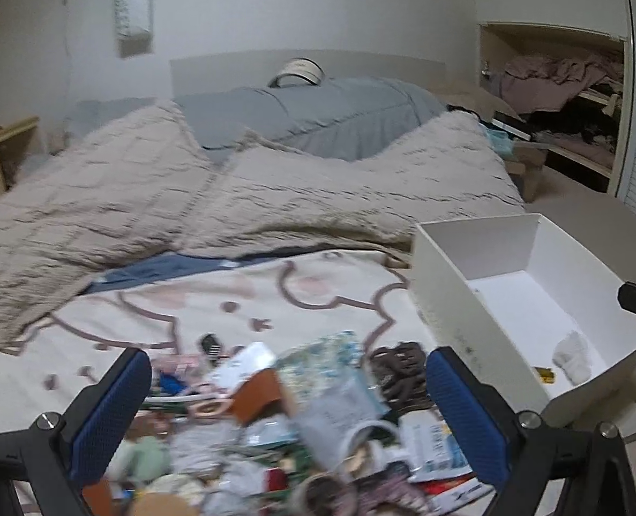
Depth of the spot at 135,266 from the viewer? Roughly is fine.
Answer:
I'd estimate 52 centimetres.
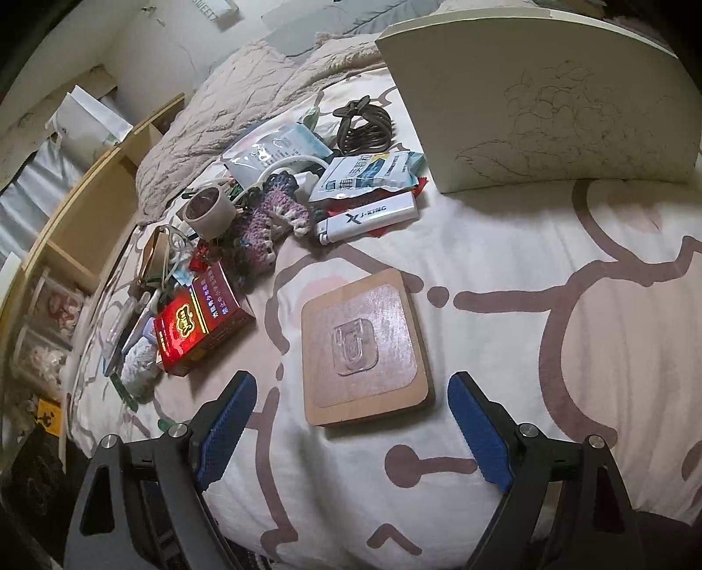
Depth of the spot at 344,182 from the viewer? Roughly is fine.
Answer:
I'd estimate 20 centimetres.
